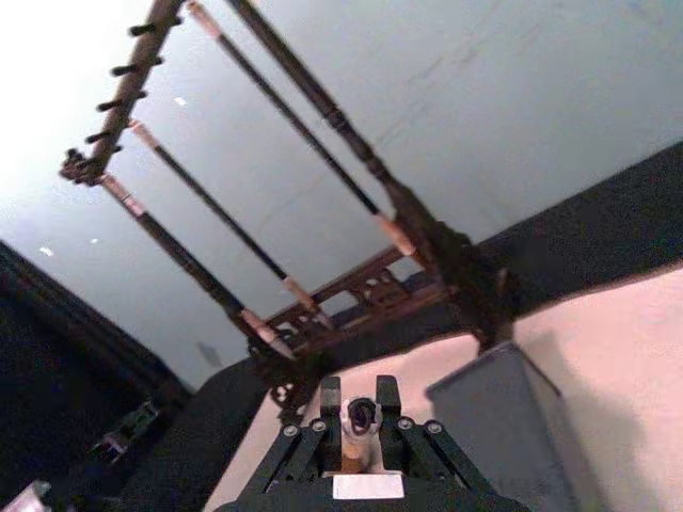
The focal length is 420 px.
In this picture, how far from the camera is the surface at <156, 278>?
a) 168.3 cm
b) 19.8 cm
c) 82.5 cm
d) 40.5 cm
c) 82.5 cm
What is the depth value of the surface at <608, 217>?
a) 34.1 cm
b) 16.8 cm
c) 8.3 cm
a) 34.1 cm
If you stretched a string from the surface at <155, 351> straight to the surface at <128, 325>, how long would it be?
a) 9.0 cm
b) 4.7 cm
a) 9.0 cm
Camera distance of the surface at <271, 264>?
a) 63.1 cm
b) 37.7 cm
b) 37.7 cm
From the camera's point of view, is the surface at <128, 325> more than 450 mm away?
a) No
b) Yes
b) Yes
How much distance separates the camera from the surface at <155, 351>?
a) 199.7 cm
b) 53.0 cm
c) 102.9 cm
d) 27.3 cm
c) 102.9 cm
